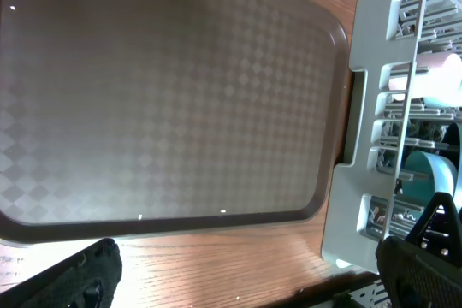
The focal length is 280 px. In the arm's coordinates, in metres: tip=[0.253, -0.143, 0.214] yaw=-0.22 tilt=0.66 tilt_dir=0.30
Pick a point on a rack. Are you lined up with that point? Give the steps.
Rack: pixel (357, 171)
Where the gripper would land if lowered straight down: (121, 160)
Gap right in the image ≈ 0.315 m
Gap up in the image ≈ -0.035 m
Image right, in the arm's axes = (cos(yaw), sin(yaw)) = (cos(-0.22), sin(-0.22)) = (0.976, -0.218)
Image up, in the arm's axes = (-sin(yaw), cos(yaw)) = (0.218, 0.976)
Move = gap right * image right + gap up * image up = 0.315 * (0.976, -0.218) + (-0.035) * (0.218, 0.976) = (0.300, -0.103) m
New position = tip + move = (0.253, -0.143) + (0.300, -0.103) = (0.553, -0.246) m
Distance to move = sqrt(0.300^2 + (-0.103)^2) = 0.317 m
Lined up (within 0.02 m)? 0.317 >= 0.02, so no
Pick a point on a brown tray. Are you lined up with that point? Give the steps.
Brown tray: pixel (160, 111)
Where the gripper would land if lowered straight down: (121, 160)
Gap right in the image ≈ 0.041 m
Gap up in the image ≈ 0.049 m
Image right, in the arm's axes = (cos(yaw), sin(yaw)) = (cos(-0.22), sin(-0.22)) = (0.976, -0.218)
Image up, in the arm's axes = (-sin(yaw), cos(yaw)) = (0.218, 0.976)
Move = gap right * image right + gap up * image up = 0.041 * (0.976, -0.218) + 0.049 * (0.218, 0.976) = (0.051, 0.039) m
New position = tip + move = (0.253, -0.143) + (0.051, 0.039) = (0.304, -0.104) m
Distance to move = sqrt(0.051^2 + 0.039^2) = 0.064 m
Lined up (within 0.02 m)? 0.064 >= 0.02, so no
